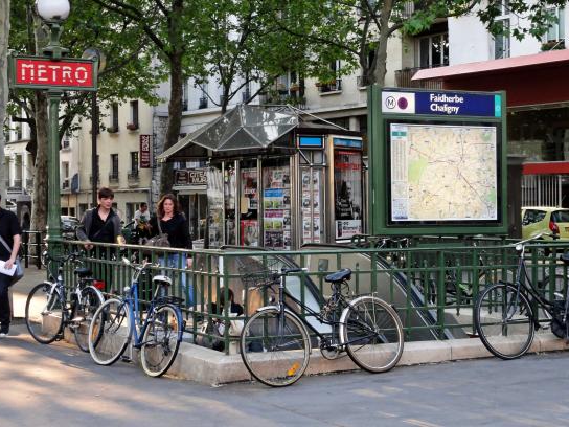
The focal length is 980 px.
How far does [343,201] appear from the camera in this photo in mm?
17219

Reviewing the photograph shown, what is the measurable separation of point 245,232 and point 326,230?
4.99 ft

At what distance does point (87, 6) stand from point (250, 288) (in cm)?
1839

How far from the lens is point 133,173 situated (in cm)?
5305

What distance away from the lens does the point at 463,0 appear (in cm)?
1612

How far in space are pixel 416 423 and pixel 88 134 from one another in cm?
5193

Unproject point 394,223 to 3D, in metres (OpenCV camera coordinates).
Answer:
(1.16, 0.10, 10.38)

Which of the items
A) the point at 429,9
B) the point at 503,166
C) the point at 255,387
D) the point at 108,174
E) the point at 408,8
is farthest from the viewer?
the point at 108,174

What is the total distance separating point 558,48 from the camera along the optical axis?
89.6 ft

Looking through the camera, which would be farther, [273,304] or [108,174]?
[108,174]

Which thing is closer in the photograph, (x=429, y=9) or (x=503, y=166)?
(x=503, y=166)

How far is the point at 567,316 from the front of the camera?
9507mm

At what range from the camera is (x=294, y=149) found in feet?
53.7

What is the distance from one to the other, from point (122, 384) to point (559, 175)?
75.6 feet

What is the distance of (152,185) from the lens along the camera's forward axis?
51.1m

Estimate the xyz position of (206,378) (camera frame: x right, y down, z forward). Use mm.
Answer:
(-637, 1346, 8015)

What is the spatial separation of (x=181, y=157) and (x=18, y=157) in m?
49.5

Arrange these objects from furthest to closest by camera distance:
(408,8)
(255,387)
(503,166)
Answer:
(408,8) → (503,166) → (255,387)

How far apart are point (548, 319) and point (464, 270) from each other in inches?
40.9

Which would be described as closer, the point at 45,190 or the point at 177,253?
the point at 177,253

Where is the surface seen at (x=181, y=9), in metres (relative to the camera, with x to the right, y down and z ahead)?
(-2.42, -4.79, 23.08)

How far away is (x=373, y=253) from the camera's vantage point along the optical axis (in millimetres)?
8871

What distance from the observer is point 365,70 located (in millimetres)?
25062
